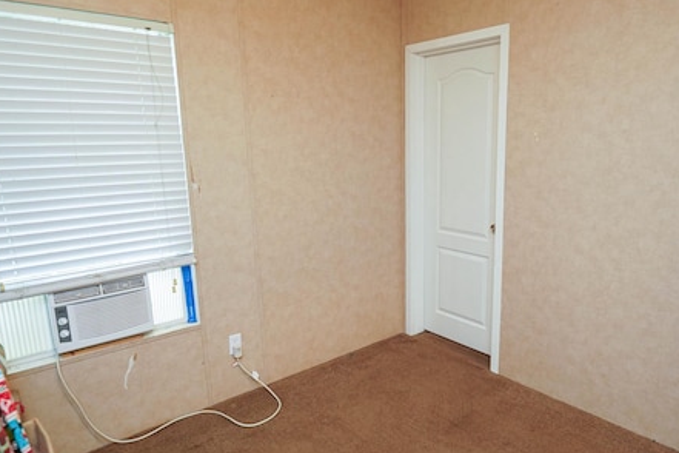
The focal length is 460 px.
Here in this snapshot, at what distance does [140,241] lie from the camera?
2.48 m

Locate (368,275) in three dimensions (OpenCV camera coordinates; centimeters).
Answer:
(23, 35, 336)

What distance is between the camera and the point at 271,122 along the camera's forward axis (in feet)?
9.10

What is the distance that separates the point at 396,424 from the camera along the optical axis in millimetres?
2472

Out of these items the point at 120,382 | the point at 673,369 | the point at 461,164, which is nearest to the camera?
the point at 673,369

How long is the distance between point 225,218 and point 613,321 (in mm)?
2148

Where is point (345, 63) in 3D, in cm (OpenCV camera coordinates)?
(6, -105, 301)

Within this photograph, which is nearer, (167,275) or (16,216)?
(16,216)

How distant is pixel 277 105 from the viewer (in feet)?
9.13

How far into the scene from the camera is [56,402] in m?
2.35

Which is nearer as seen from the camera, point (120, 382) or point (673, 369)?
point (673, 369)

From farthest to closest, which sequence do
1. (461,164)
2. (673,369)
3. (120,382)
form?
(461,164), (120,382), (673,369)

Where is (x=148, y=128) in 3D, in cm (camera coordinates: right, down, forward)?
(-92, -48, 244)

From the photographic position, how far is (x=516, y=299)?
2.69 metres

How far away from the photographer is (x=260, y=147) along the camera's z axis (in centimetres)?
275

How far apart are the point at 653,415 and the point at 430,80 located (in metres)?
2.43

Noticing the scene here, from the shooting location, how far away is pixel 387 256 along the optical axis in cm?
344

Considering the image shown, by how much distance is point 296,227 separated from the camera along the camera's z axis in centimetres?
296

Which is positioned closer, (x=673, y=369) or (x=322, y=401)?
(x=673, y=369)

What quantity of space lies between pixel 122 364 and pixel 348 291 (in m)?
1.41

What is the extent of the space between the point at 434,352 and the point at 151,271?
1.92m

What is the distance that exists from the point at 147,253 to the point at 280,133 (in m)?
0.98

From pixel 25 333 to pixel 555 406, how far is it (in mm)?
2693
